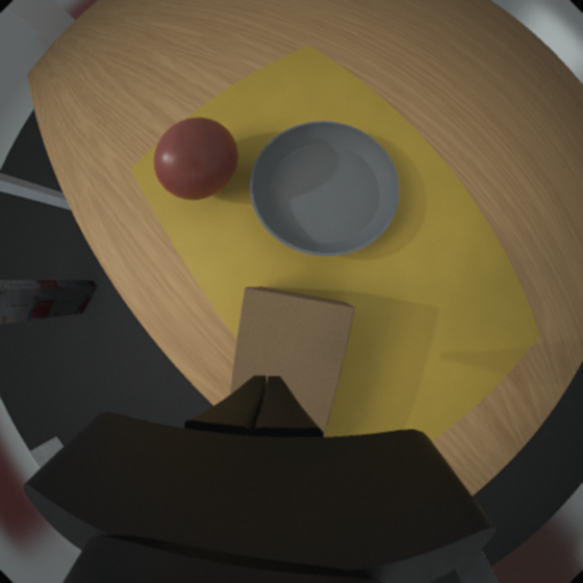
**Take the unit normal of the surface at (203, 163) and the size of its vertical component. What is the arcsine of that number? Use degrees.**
39 deg

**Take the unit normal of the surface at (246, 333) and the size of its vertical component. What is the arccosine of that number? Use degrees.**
0 deg

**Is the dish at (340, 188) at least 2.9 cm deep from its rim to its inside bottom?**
no

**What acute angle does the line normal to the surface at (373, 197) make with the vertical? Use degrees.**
1 deg

